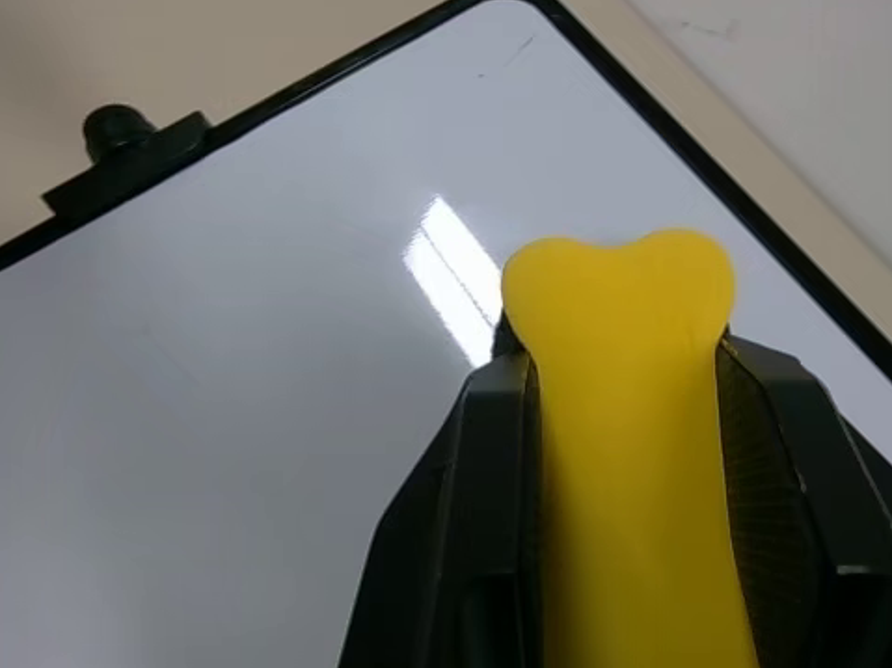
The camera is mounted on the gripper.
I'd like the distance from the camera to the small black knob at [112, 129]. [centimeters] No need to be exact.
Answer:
~13cm
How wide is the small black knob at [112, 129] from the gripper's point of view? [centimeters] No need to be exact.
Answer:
~1cm
